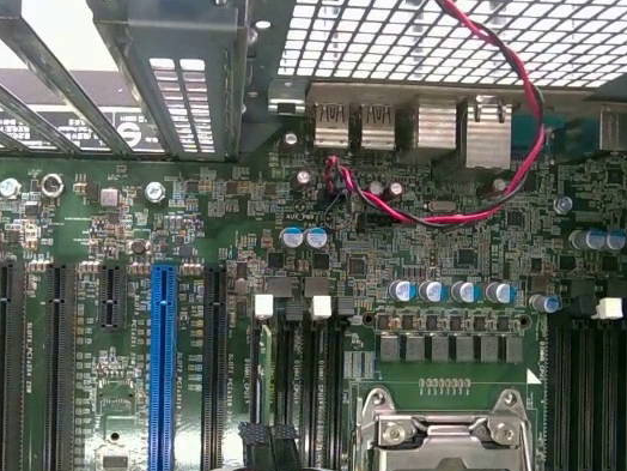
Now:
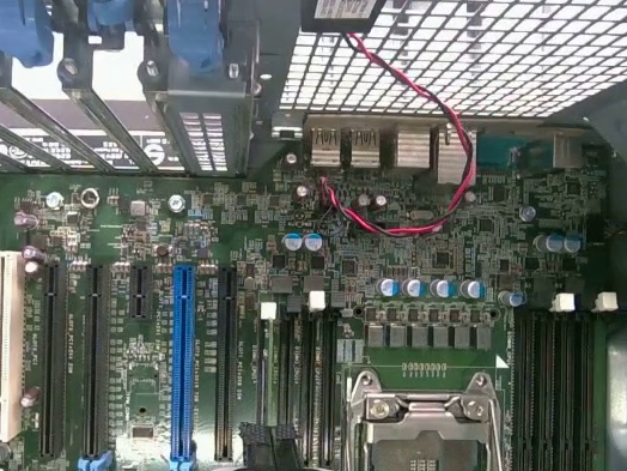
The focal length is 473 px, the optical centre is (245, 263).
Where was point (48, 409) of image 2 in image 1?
[0, 436]
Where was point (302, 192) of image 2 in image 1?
[303, 178]
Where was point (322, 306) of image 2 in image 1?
[327, 313]
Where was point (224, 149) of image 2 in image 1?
[210, 122]
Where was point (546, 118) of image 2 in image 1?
[596, 88]
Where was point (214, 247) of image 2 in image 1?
[200, 243]
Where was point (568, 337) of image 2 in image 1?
[611, 348]
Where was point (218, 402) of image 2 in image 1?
[204, 425]
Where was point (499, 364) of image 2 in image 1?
[531, 380]
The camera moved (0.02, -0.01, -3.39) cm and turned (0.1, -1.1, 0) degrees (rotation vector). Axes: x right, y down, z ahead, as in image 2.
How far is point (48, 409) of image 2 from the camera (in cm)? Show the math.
Same point in image 1: (0, 436)
Lens distortion: small
Without the rotation = (0, 436) rotated by (-0.1, 1.1, 0) degrees = (11, 435)
Shift in x = 11 - 48 = -37 px
Pixels from centre = 11 - 245 = -234 px
Depth = (focal length * move right - pixels from centre * move ahead) / shift = (473 * 0.02 - (-234) * (-3.39)) / (-37) = (9.46 - 793.26) / (-37) = -783.8 / (-37) = 21.2 cm
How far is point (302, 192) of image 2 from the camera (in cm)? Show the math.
Same point in image 1: (303, 178)
Lens distortion: small
Without the rotation = (303, 178) rotated by (-0.1, 1.1, 0) degrees = (312, 179)
Shift in y = 179 - 192 = -13 px
Pixels from centre = 179 - 263 = -84 px
Depth = (focal length * move down - pixels from centre * move ahead) / shift = (473 * (-0.01) - (-84) * (-3.39)) / (-13) = (-4.73 - 284.76) / (-13) = -289.49 / (-13) = 22.3 cm
